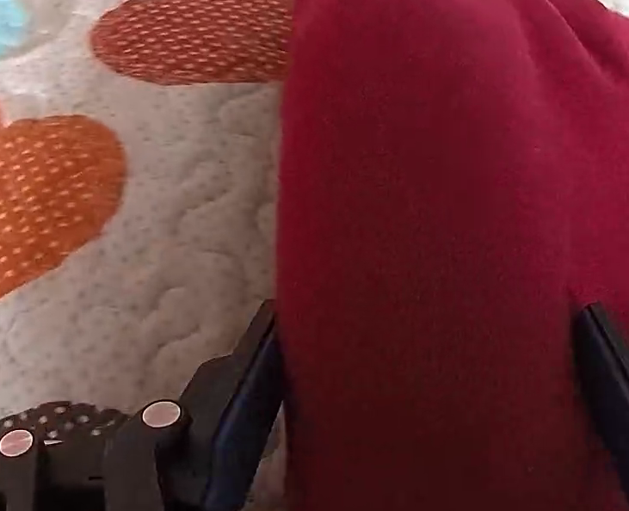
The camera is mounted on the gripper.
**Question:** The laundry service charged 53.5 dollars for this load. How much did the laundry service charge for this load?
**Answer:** The laundry service charged 53.5 dollars.

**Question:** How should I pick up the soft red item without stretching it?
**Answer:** Pinch a fold gently, lift slowly

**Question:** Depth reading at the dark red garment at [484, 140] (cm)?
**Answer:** approximately 11 centimetres

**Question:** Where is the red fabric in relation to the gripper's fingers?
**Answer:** The red fabric is between the two black gripper fingers.

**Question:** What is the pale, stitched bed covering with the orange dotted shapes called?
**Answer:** Quilt

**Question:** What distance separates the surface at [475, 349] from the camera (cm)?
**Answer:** approximately 10 centimetres

